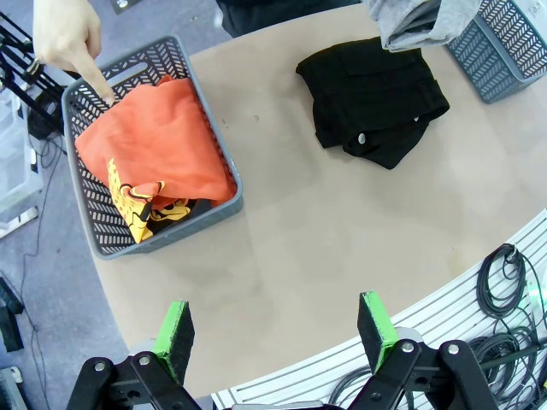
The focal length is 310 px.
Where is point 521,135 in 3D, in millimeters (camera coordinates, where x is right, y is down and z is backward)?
(563, -161, -519)

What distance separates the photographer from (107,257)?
0.37 metres

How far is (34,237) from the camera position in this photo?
4.623ft

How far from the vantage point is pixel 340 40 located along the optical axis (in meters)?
0.56

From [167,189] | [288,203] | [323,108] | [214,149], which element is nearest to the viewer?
[167,189]

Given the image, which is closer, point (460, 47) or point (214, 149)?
point (214, 149)

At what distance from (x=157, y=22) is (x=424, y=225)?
1.90 m

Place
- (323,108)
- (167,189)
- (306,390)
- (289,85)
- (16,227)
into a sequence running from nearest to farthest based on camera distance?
(167,189)
(323,108)
(289,85)
(306,390)
(16,227)

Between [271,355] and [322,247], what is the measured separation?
200mm

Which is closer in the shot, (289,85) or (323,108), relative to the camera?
(323,108)

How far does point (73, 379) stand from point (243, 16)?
1887 mm

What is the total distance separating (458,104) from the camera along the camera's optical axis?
1.738ft

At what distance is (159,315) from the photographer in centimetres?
48.2

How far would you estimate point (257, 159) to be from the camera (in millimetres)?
518

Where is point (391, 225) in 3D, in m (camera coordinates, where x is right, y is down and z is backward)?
(0.203, 0.032, -0.496)

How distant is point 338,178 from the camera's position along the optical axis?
51.0 centimetres

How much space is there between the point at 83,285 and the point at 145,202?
1.40 meters

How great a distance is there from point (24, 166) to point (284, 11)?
174.5cm

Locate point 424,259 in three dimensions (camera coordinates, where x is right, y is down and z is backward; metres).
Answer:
(0.264, 0.091, -0.486)

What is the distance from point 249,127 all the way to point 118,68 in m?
0.25

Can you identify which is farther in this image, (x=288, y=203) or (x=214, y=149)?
(x=288, y=203)

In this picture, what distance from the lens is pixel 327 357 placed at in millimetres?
600

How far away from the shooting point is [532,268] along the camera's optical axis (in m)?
0.57
